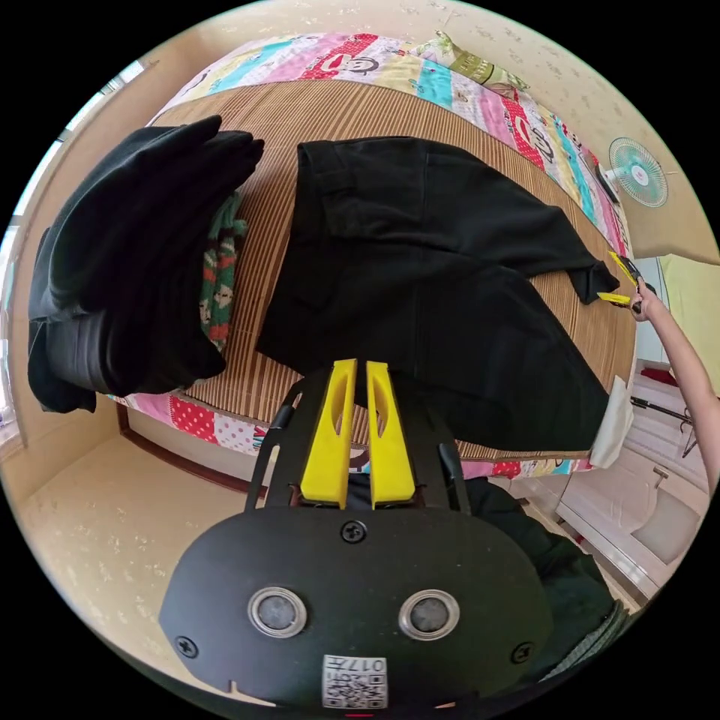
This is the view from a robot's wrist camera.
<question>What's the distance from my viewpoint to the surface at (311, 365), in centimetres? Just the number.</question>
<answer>30.5</answer>
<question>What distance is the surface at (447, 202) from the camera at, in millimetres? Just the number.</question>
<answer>290</answer>
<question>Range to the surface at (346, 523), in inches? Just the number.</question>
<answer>1.9</answer>
